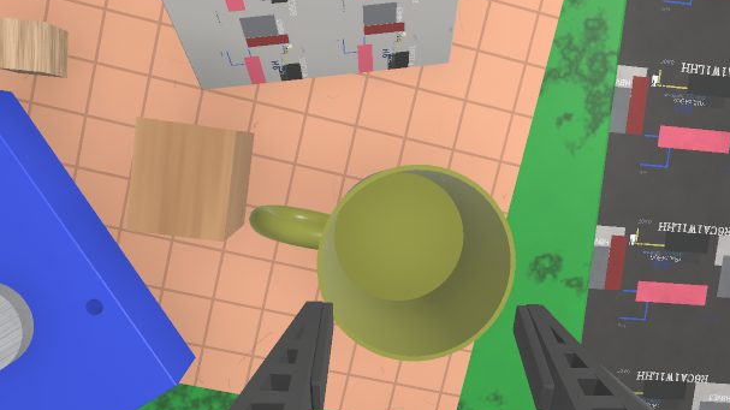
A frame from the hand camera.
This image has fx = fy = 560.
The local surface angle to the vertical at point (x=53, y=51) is 0°.
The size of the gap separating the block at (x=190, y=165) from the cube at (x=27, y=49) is 5.1 cm.
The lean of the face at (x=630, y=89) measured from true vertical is 90°.
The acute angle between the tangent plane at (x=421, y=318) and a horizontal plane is 86°.
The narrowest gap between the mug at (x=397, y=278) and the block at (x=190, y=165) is 0.8 cm.
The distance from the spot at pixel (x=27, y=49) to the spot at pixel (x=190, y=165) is 9.1 cm.
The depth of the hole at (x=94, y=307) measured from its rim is 0.9 cm.
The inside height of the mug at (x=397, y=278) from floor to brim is 6.3 cm.
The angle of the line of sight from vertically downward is 7°.
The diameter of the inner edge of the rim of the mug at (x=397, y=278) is 7.1 cm.
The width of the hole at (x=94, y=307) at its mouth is 0.7 cm.
